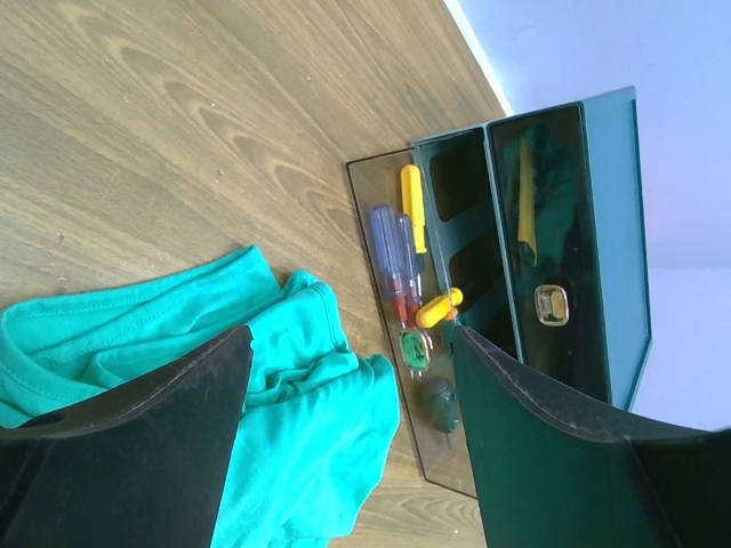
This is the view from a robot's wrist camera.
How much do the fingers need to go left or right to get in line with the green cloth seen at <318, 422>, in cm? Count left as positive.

+2.4

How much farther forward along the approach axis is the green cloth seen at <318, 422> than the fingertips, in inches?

1.0

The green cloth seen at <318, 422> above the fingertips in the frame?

no

